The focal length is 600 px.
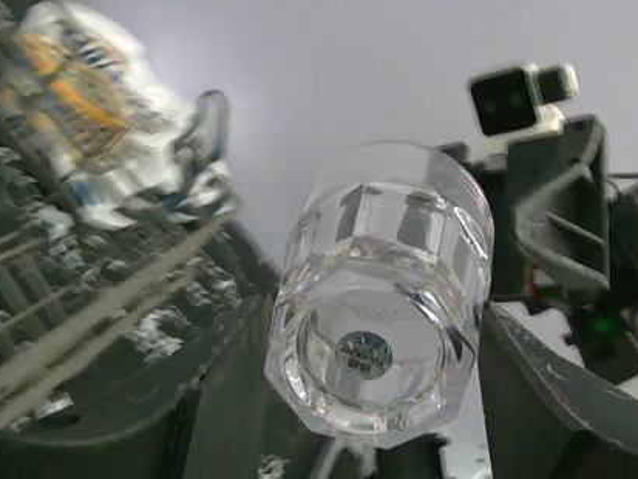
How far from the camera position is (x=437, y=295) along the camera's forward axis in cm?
12.7

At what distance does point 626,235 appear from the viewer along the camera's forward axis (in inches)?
14.98

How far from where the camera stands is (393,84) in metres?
0.79

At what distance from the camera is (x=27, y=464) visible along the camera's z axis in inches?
2.59

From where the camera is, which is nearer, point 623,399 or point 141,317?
point 623,399

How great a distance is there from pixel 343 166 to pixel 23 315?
0.45m

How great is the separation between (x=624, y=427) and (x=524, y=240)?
0.618 feet

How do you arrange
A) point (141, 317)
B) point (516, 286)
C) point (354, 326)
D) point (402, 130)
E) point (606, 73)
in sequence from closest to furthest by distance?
point (354, 326) → point (516, 286) → point (141, 317) → point (606, 73) → point (402, 130)

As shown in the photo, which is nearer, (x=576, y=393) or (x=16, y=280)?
(x=576, y=393)

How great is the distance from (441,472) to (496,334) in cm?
50.3

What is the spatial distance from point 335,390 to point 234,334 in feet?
0.10

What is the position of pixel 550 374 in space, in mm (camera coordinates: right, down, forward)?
(39, 23, 98)

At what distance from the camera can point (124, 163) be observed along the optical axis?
66.1 cm

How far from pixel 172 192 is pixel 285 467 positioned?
0.33 m

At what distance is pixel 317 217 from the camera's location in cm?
15.4

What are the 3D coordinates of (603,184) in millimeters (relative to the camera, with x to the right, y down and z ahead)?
(157, -30, 318)

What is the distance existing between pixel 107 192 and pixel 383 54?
38.3 centimetres

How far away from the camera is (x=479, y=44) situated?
29.12 inches

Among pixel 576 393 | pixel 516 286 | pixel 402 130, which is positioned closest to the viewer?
pixel 576 393

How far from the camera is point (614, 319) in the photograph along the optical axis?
0.41 metres

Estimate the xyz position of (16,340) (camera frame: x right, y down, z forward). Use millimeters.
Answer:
(-245, 82, 517)

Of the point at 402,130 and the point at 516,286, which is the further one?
the point at 402,130

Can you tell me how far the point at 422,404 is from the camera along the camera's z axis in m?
0.13
